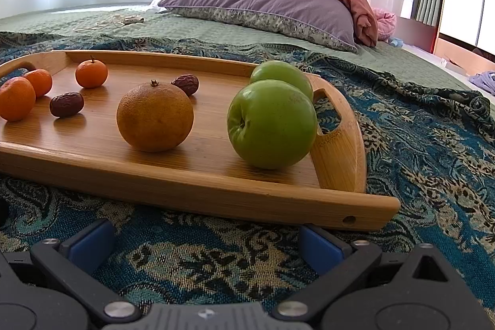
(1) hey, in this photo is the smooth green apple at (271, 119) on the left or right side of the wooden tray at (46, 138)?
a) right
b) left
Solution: a
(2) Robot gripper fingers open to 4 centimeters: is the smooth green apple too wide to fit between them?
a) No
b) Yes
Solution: b
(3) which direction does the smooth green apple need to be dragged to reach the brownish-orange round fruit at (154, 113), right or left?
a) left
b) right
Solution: a
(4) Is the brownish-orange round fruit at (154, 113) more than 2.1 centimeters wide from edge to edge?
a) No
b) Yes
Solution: b
